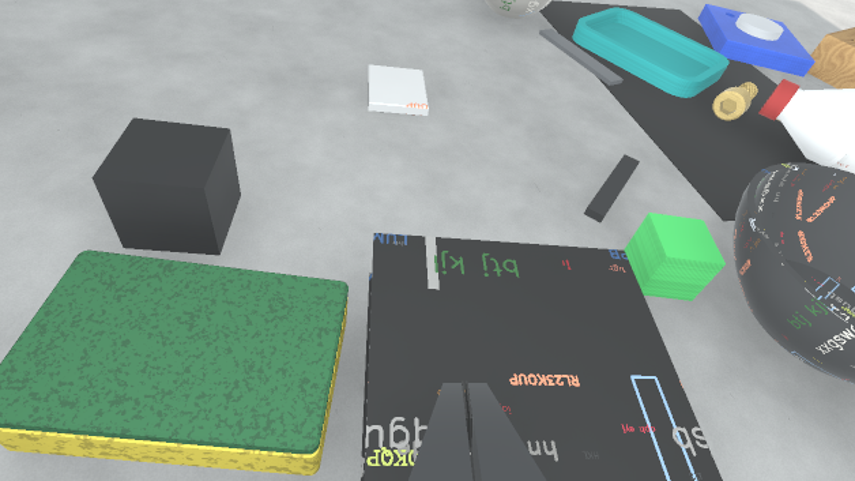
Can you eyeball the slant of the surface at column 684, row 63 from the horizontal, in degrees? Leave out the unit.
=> 1
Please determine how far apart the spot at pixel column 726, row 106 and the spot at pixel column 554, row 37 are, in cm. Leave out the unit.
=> 16.5
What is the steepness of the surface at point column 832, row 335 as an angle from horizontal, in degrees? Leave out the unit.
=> 74
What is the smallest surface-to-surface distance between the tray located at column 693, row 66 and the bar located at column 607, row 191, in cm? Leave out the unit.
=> 13.5
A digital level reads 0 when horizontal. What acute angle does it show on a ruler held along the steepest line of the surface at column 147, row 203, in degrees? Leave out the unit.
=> 90
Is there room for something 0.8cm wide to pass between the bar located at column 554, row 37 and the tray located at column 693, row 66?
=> Yes.
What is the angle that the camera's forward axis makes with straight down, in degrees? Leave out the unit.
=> 43
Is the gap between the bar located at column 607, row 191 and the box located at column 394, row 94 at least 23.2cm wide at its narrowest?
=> No.
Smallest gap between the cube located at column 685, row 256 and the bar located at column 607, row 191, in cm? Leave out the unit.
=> 2.3
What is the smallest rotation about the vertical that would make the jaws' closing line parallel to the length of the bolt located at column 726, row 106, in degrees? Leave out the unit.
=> 45
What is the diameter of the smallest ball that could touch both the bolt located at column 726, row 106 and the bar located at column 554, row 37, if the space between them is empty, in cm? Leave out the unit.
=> 7.7
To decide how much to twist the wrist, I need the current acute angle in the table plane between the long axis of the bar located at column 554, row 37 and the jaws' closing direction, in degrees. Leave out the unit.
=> 58
